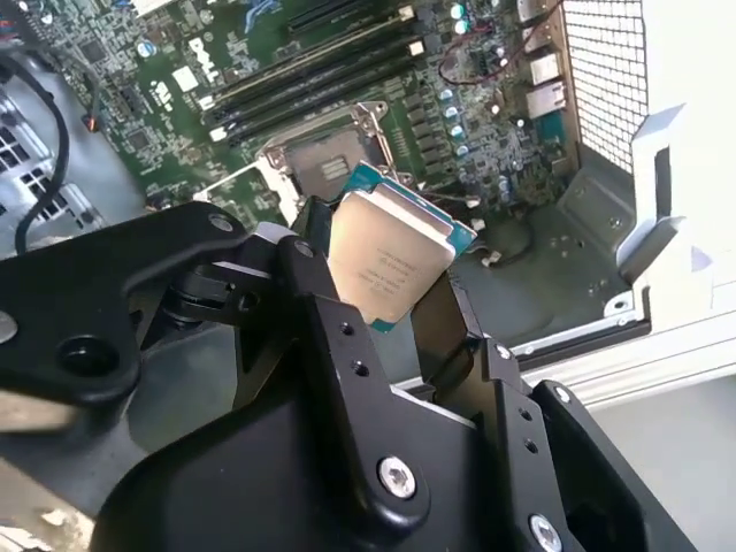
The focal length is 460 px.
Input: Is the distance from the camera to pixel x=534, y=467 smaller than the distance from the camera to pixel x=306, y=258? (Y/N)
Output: Y.
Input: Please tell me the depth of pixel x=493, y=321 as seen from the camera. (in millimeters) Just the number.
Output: 279
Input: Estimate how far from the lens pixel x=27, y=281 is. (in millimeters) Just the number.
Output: 67
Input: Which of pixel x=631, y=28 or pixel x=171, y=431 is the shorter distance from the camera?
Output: pixel x=631, y=28
